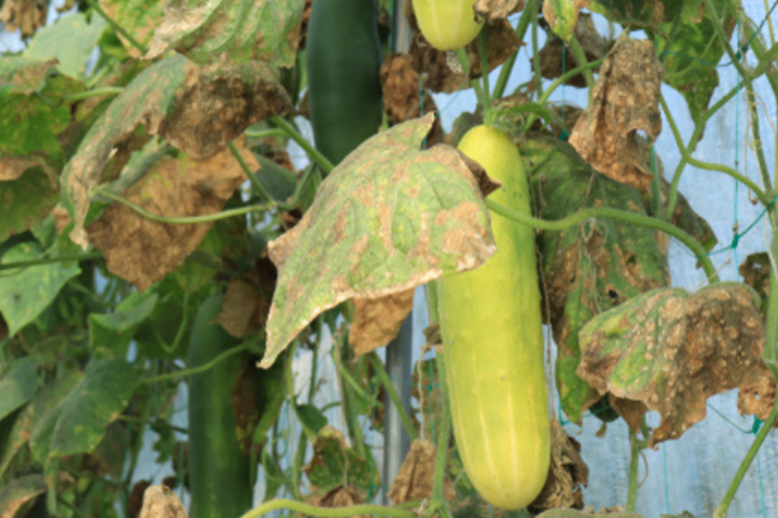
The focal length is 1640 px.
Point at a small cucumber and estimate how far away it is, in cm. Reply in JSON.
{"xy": [500, 345], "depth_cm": 104.8}
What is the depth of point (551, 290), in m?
1.141
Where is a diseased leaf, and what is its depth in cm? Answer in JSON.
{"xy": [585, 257], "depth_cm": 113.0}
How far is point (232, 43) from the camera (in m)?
1.042
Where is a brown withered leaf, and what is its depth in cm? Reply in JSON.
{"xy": [379, 229], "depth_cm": 86.0}
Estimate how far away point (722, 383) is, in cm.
101.6
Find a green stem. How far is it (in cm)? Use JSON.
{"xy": [614, 216], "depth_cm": 103.9}
